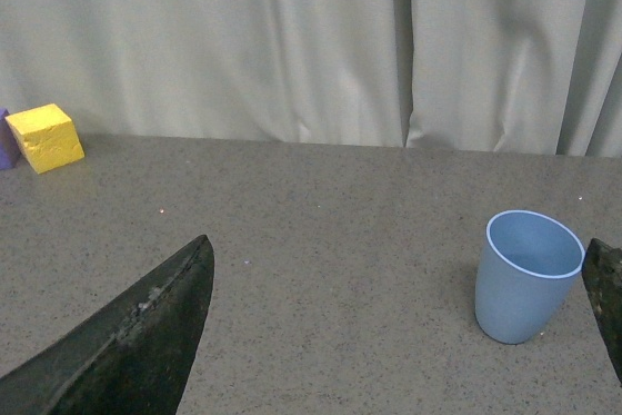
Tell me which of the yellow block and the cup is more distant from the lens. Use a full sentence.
From the camera's viewpoint, the farther of the yellow block and the cup is the yellow block.
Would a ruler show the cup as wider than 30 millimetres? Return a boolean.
true
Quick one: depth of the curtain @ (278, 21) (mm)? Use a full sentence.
Along the camera's viewing axis, the curtain is 567 millimetres out.
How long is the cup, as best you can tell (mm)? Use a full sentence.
The span of the cup along its longest direction is 119 millimetres.
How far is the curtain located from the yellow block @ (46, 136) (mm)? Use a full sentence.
The yellow block lies at a distance from the curtain of about 326 millimetres.
